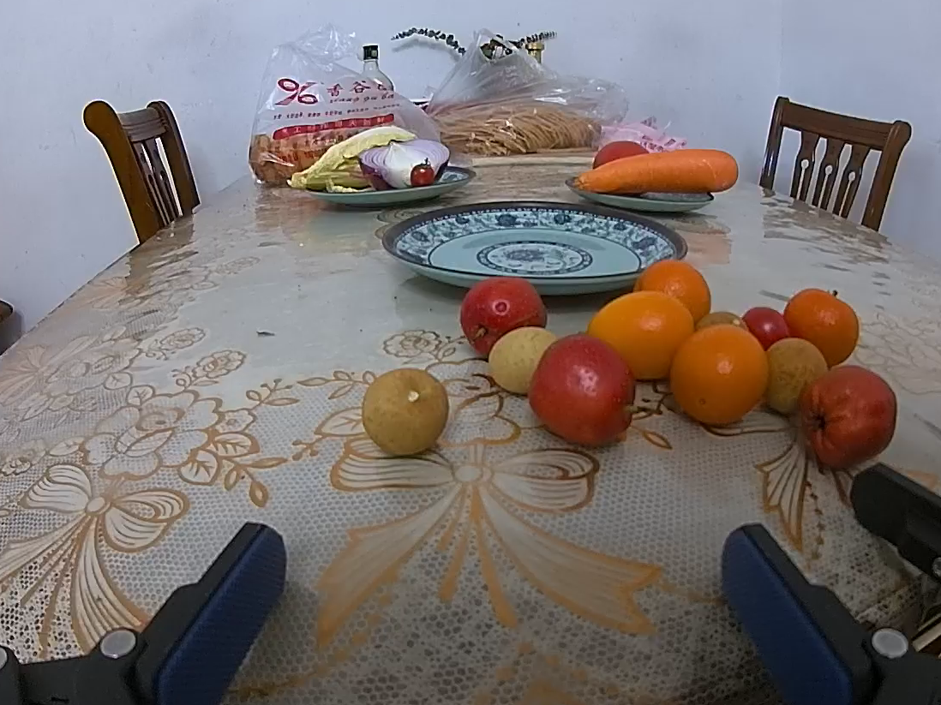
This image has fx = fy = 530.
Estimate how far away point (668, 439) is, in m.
0.157
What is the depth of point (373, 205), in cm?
45.3
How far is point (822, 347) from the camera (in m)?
0.185
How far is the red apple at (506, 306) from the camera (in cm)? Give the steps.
True size: about 3.1 cm
Edges: (463, 329), (536, 292)
Size in the image = sqrt((536 - 463)^2 + (329 - 292)^2) = 82 px
Depth = focal length * true size / size in the image = 530 * 3.1 / 82 = 20.0 cm
